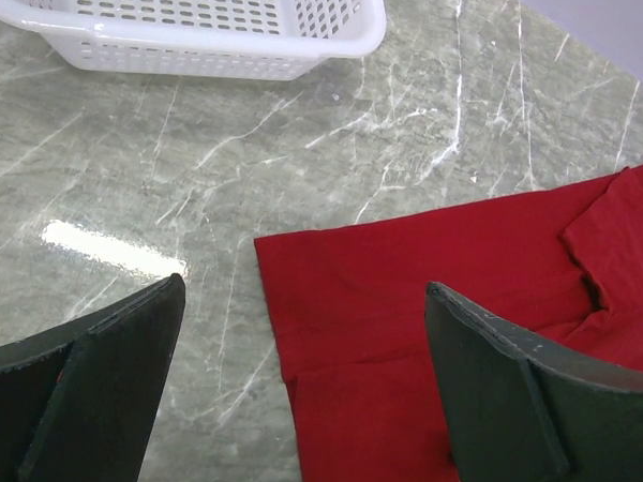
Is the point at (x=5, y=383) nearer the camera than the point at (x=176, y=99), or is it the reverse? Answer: Looks like the point at (x=5, y=383).
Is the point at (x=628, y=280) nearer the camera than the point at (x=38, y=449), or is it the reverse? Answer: Looks like the point at (x=38, y=449).
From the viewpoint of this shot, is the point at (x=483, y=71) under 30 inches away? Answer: yes
